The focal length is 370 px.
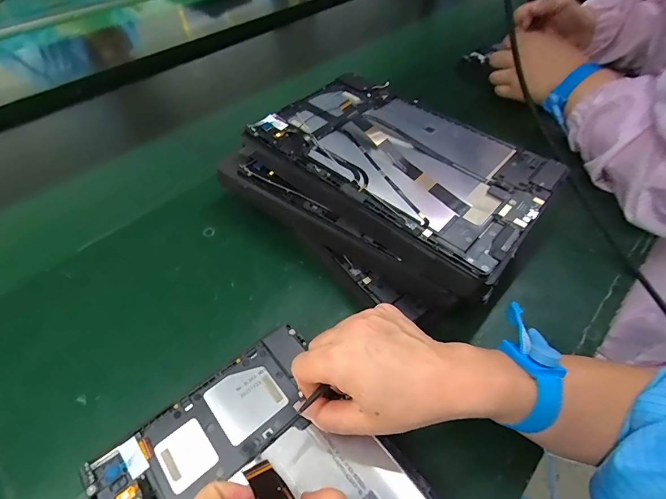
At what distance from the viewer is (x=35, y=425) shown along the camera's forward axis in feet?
0.835

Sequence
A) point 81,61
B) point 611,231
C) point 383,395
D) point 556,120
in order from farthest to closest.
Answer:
point 81,61
point 556,120
point 611,231
point 383,395

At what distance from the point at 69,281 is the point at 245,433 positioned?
218 millimetres

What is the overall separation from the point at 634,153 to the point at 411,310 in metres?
0.273

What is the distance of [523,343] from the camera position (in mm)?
231

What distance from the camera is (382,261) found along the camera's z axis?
293mm

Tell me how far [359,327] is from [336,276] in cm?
12.8

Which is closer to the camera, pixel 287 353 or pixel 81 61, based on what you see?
pixel 287 353

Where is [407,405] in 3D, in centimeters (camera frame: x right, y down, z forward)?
(3.8, 8.0, 19.0)

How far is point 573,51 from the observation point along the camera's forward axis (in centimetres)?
44.7

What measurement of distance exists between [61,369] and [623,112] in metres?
0.557

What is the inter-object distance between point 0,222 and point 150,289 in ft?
0.804

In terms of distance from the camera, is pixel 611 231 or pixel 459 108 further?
pixel 459 108

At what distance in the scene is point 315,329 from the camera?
0.306 meters

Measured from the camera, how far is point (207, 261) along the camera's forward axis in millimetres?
340

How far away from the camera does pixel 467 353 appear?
21.4 cm

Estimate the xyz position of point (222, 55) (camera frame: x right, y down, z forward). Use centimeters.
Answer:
(-38.9, -68.8, 131.7)

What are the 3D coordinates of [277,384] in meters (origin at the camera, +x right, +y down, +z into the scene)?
(-0.037, 0.092, 0.251)

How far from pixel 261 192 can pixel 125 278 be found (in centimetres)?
14.2

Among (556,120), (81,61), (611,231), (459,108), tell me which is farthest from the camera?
(81,61)

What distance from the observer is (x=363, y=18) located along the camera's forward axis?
125.0 cm

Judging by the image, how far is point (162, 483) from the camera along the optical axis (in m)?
0.214

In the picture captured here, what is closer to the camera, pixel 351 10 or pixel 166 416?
pixel 166 416
